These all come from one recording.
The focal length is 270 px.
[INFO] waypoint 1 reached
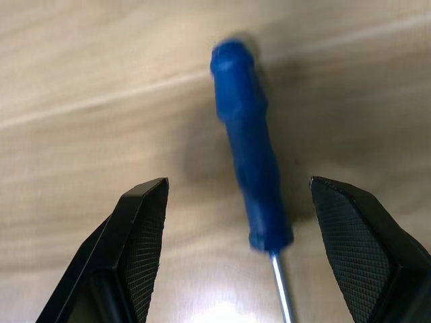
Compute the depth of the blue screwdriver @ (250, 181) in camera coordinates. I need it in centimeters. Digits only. 11.2
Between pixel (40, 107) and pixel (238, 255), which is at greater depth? pixel (40, 107)
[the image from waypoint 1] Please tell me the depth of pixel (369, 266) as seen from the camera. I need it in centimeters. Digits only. 6.6
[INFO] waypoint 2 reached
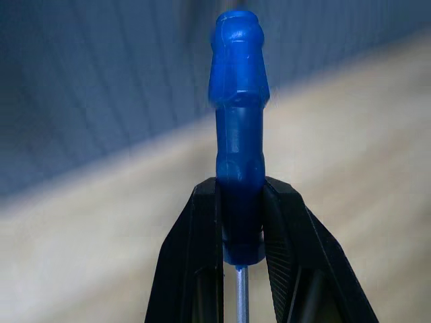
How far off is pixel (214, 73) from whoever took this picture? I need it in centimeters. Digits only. 9.7
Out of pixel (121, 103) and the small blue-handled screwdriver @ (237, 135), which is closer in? small blue-handled screwdriver @ (237, 135)
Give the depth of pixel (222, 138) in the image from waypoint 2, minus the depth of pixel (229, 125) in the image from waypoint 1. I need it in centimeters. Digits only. -2.4
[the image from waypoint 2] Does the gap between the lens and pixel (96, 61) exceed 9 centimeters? yes
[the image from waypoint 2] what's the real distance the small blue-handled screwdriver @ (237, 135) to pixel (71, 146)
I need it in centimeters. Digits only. 20.6
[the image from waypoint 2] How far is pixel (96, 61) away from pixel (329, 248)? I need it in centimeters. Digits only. 21.1
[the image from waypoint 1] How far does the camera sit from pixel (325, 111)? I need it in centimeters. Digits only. 12.1
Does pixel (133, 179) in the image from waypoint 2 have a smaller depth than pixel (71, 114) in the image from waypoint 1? no
